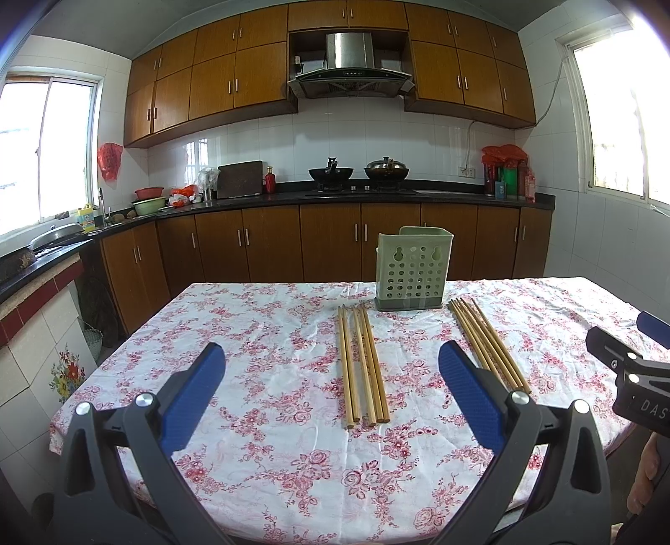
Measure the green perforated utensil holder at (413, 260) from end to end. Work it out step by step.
True size ≈ 15.6 cm
Edges: (412, 309), (415, 226)
Size in the image = sqrt((415 - 412)^2 + (309 - 226)^2) = 83 px
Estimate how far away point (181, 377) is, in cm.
7.9
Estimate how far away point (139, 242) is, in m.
1.43
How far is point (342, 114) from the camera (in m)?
1.82
